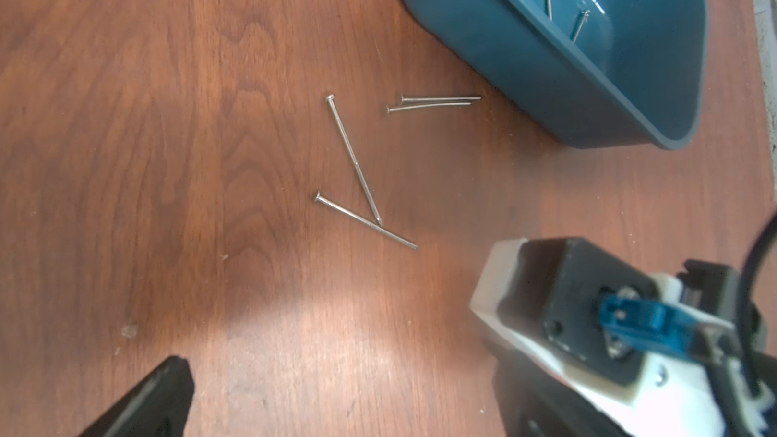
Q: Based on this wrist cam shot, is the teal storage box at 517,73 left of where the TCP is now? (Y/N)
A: N
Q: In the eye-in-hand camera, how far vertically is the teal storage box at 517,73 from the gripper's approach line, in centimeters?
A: up by 5 centimetres
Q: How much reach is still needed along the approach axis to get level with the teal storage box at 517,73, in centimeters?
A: ~15 centimetres
